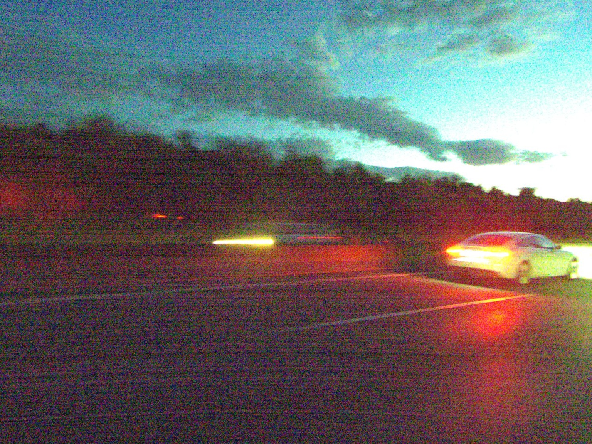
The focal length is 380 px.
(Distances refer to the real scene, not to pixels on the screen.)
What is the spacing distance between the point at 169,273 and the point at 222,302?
9.07ft

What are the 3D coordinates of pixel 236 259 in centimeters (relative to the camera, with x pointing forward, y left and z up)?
(1027, 162, -99)

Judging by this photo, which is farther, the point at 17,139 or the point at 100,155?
the point at 100,155

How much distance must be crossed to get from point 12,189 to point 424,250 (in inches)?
1212

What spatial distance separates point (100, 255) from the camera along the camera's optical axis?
842 cm

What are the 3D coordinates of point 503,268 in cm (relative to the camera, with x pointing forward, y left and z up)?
(974, -516, -113)

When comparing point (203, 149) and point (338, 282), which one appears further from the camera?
point (203, 149)

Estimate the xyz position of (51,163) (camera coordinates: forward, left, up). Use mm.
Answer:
(29924, 19881, 4594)

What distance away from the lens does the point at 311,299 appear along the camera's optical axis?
751cm

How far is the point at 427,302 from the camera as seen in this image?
7.61 m

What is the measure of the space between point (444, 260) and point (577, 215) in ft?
288

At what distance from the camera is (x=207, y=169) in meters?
39.8

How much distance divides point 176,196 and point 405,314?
104 feet

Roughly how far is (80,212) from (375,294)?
29.5m

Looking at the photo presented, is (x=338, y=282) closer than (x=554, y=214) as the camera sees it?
Yes

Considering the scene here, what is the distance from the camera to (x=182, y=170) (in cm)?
3807

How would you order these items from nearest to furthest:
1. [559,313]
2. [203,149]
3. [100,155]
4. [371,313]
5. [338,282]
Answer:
[371,313], [559,313], [338,282], [100,155], [203,149]

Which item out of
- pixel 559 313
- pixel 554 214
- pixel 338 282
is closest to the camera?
pixel 559 313

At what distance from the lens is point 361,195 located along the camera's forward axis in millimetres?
46923

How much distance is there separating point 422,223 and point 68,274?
5075cm

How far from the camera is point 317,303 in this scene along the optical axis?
711 cm

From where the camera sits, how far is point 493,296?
28.0 feet

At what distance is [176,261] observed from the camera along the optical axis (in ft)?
30.8
